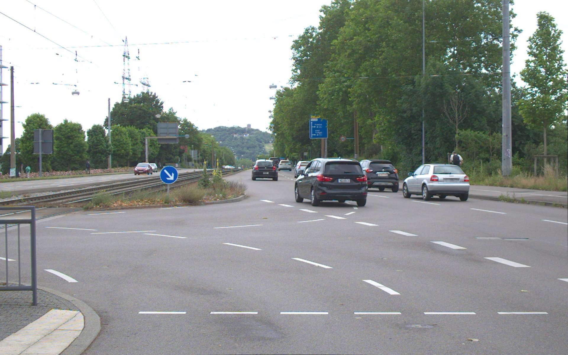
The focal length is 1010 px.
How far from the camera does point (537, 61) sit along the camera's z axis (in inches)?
1850

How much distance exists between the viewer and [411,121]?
227 feet

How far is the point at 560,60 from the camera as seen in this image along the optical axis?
156 ft

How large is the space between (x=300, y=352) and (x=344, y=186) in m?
23.8

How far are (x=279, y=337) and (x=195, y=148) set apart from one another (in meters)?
24.3

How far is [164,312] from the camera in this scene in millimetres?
10685

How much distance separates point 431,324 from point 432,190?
29526mm

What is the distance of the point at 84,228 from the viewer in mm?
22517

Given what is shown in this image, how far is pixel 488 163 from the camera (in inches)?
2230

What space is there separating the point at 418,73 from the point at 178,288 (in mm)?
55950

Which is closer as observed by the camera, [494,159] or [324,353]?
[324,353]

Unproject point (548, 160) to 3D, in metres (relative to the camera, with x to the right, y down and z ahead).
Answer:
(14.67, -0.75, 55.89)

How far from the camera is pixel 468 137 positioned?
57.2m

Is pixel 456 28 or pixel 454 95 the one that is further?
pixel 456 28

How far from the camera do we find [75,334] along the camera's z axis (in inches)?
360

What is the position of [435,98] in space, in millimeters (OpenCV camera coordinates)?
(9464, -4596, 62578)

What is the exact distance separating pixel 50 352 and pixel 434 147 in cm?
5924

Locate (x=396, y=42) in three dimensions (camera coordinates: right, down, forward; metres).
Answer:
(7.96, -9.07, 70.55)

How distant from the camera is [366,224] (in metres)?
24.4

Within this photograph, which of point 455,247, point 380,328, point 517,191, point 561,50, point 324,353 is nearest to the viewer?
point 324,353

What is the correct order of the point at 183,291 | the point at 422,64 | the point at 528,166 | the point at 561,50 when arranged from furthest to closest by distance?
1. the point at 422,64
2. the point at 528,166
3. the point at 561,50
4. the point at 183,291

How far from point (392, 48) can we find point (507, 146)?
12728 mm

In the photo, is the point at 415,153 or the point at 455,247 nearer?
the point at 455,247
